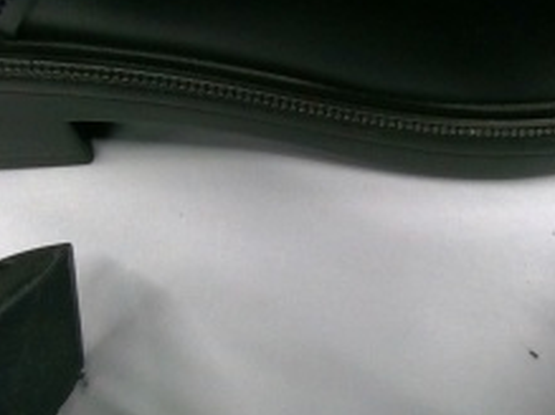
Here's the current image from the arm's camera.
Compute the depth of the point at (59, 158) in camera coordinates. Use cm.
14.1
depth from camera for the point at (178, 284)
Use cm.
13.1
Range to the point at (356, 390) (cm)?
12.0
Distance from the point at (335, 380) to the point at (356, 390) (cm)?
0.5
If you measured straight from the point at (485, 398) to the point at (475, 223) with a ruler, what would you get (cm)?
4.1
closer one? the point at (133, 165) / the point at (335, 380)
point at (335, 380)
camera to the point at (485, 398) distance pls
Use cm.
11.8
